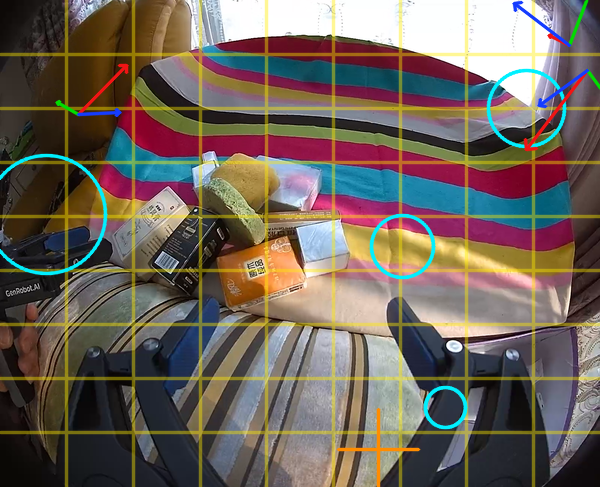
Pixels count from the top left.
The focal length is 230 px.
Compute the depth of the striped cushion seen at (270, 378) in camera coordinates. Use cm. 12.3 centimeters
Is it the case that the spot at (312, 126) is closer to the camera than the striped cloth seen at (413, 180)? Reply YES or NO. NO
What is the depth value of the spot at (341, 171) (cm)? 31.1 centimeters
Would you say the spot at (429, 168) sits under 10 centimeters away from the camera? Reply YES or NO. NO
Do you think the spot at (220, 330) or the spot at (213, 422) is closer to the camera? The spot at (213, 422)
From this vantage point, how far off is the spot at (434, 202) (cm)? 27.8 centimeters
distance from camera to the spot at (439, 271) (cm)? 22.1 centimeters
